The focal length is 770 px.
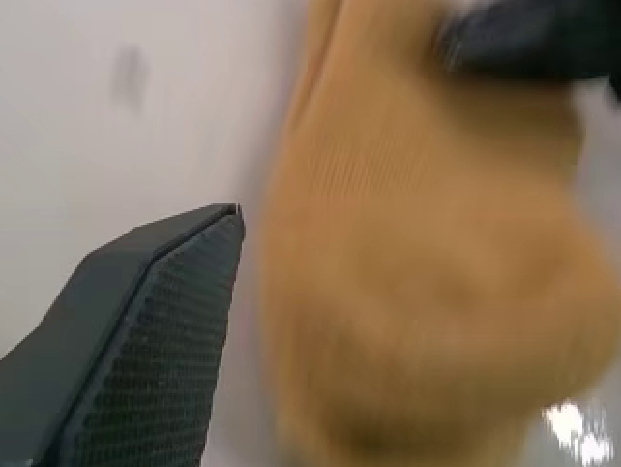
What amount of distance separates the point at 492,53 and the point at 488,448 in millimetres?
113

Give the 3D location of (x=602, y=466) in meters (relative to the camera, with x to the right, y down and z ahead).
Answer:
(0.069, 0.055, 0.177)

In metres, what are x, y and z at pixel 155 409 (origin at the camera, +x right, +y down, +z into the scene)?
(-0.014, 0.016, 0.076)

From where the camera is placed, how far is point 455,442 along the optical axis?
14.1 cm

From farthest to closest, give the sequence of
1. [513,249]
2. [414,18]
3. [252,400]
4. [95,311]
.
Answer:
1. [414,18]
2. [513,249]
3. [252,400]
4. [95,311]

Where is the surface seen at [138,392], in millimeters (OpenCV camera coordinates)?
(-15, 14, 72)

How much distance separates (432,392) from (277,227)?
0.142 ft

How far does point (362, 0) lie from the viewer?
0.203 m

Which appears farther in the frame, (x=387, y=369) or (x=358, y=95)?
(x=358, y=95)

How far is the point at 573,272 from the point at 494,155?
2.07 inches

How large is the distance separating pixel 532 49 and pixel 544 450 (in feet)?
0.364

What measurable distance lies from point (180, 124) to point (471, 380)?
7.8cm

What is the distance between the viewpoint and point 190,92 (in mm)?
170

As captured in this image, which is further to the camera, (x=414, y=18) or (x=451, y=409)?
(x=414, y=18)

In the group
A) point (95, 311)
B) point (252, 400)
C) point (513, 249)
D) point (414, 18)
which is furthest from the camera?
point (414, 18)

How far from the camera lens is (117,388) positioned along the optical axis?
68 millimetres

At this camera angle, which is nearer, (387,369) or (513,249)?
(387,369)

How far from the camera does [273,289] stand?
0.462 ft

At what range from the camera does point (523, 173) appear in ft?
0.681

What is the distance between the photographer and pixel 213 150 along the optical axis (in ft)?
0.538

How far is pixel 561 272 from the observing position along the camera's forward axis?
0.544 ft

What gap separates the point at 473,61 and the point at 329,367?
11.4 cm

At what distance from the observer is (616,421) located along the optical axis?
0.190 meters
